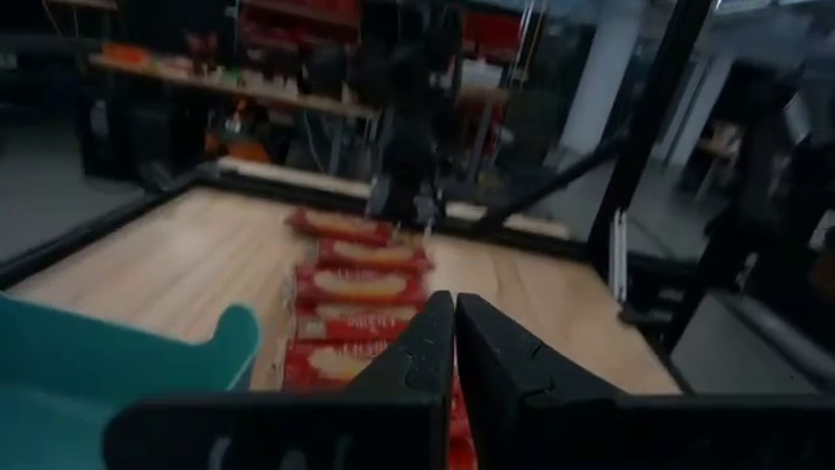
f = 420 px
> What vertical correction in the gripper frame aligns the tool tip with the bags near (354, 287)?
down 17.5 cm
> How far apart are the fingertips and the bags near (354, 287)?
41.4 cm
